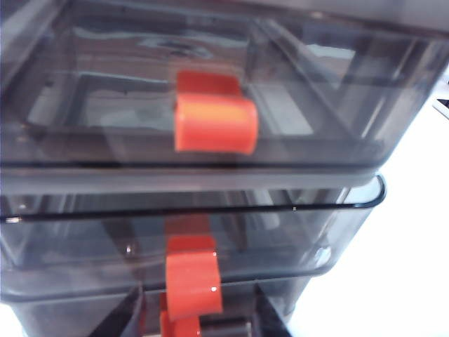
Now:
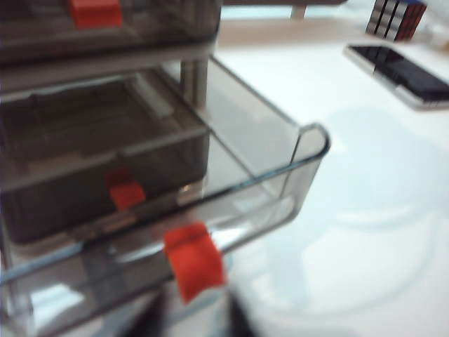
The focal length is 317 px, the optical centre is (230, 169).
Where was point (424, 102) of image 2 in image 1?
out of view
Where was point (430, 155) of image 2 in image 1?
out of view
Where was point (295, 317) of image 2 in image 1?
out of view
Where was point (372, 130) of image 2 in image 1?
out of view
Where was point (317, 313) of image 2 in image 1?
out of view
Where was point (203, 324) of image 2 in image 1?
out of view
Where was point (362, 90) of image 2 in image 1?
out of view
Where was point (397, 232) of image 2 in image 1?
out of view
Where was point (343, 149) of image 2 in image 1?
out of view
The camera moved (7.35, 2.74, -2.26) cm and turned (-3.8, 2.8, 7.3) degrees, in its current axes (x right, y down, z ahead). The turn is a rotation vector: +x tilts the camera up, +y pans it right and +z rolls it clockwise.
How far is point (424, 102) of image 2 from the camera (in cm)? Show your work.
In image 1: out of view, so can't triangulate
Depth ≈ 34.5 cm
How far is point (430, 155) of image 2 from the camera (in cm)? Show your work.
In image 1: out of view, so can't triangulate
Depth ≈ 28.5 cm
